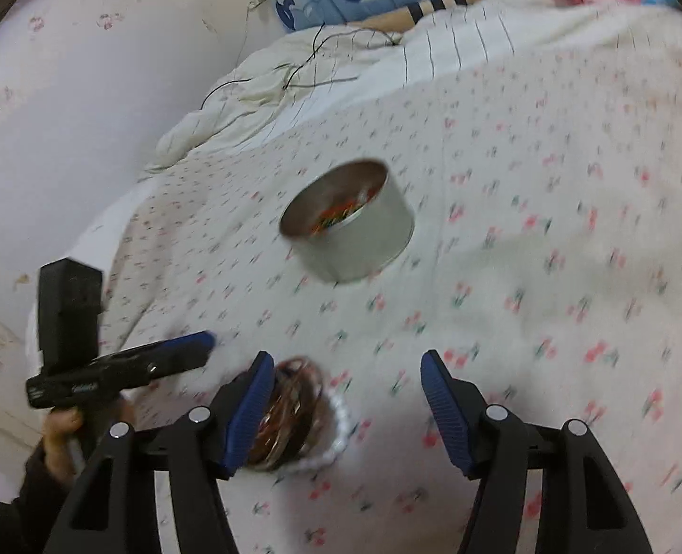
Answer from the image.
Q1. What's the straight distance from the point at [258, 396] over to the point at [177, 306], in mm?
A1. Roughly 331 mm in a straight line.

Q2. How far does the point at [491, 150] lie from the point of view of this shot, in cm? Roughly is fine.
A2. Maybe 22 cm.

